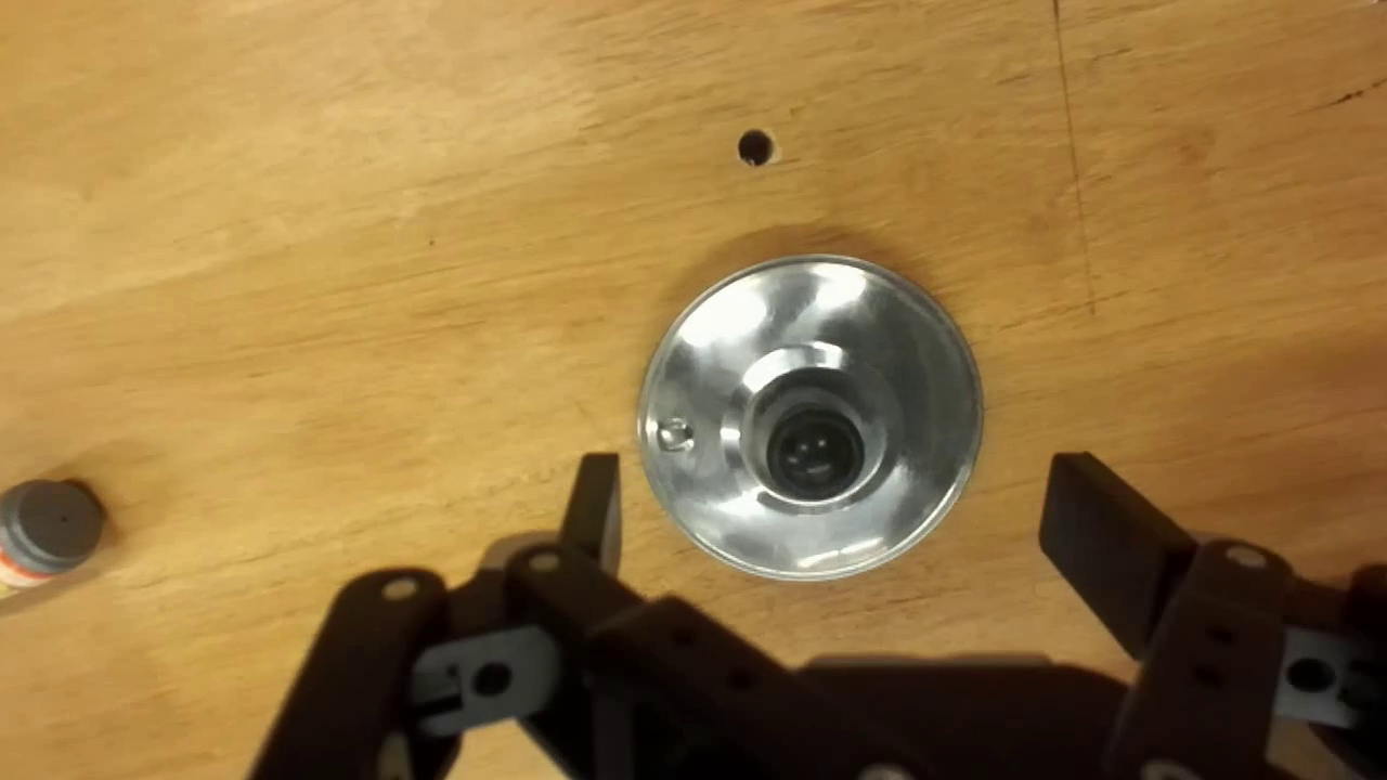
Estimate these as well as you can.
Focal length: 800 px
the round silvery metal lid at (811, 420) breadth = 9.5 cm
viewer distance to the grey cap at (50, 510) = 22.7 cm
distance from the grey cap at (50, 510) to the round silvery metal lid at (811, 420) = 21.6 cm
